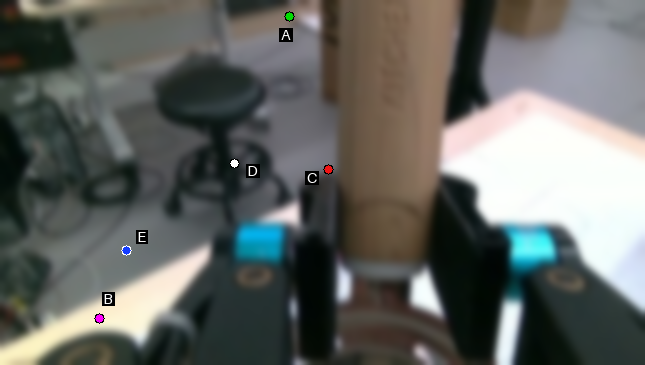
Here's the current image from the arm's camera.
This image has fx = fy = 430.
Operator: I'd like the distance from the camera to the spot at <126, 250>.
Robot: about 4.5 feet
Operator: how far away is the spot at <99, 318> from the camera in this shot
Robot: about 1.5 feet
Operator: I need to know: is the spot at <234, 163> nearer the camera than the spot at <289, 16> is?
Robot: yep
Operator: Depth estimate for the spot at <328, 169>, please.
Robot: about 5.4 feet
